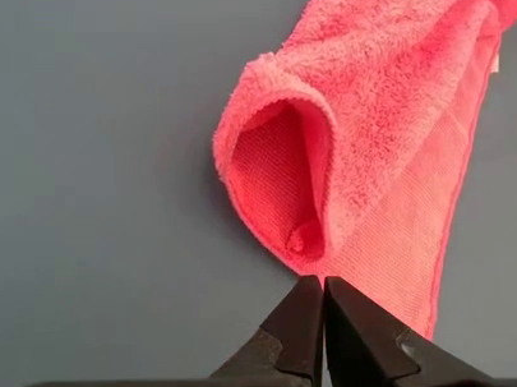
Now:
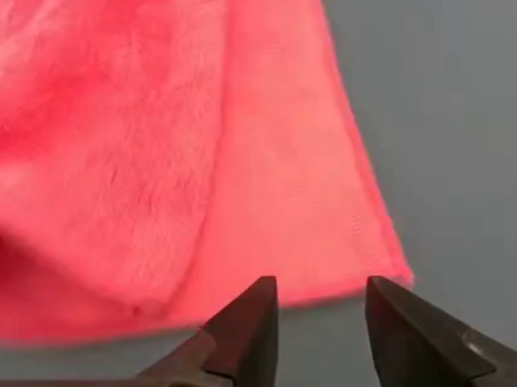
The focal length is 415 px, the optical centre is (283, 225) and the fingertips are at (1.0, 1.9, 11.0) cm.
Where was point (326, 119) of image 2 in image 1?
[436, 225]
